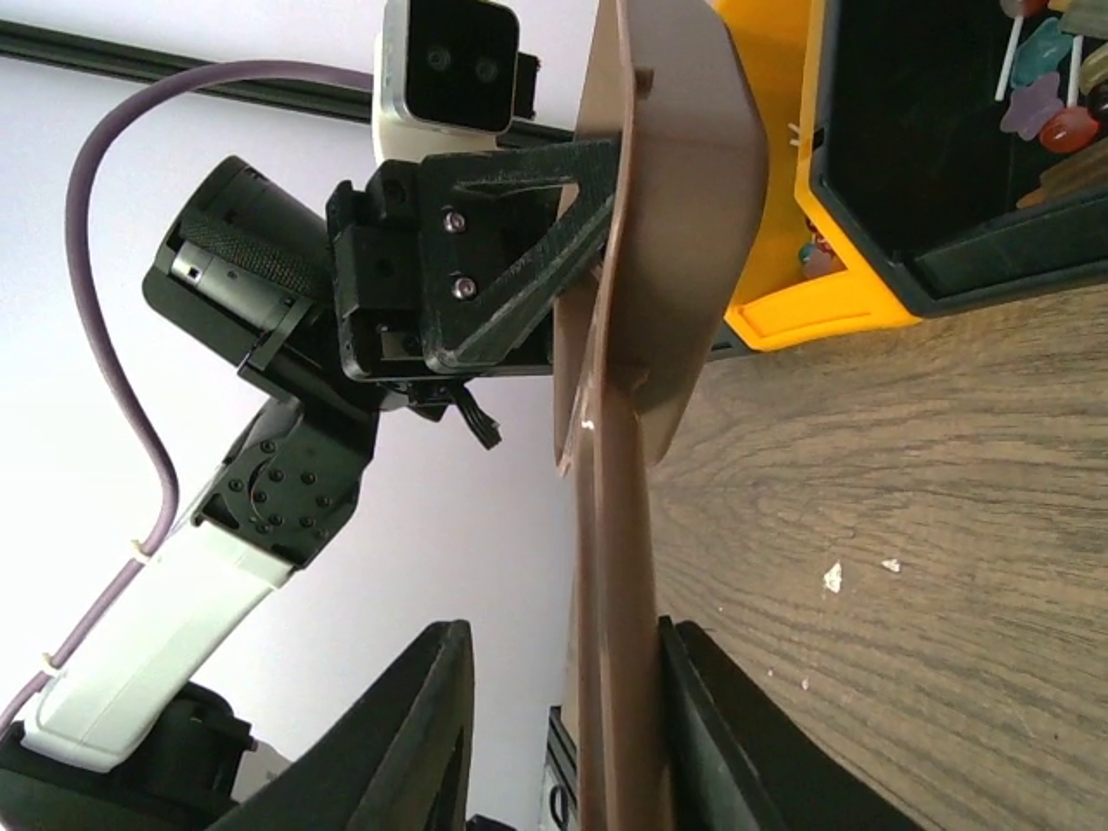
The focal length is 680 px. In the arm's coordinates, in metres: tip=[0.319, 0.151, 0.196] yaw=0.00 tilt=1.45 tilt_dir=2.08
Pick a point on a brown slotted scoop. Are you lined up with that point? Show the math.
Brown slotted scoop: at (667, 90)
Where the gripper would land if lowered vertically: right of the image
Error right in the image: about 0.043 m (as if seen from straight overhead; perspective puts the point's pixel left of the landing spot)
Error up in the image: about 0.075 m
Image right, in the arm's axes = (cos(yaw), sin(yaw)) = (cos(0.00), sin(0.00)) = (1.000, 0.000)
Image up, in the arm's axes = (-sin(yaw), cos(yaw)) = (0.000, 1.000)
Move = error right * image right + error up * image up = 0.043 * (1.000, 0.000) + 0.075 * (0.000, 1.000) = (0.043, 0.075) m
Target = tip + move = (0.319, 0.151) + (0.043, 0.075) = (0.362, 0.226) m
Distance to move = sqrt(0.043^2 + 0.075^2) = 0.086 m
Lined up (within 0.02 m)? 0.086 >= 0.02, so no
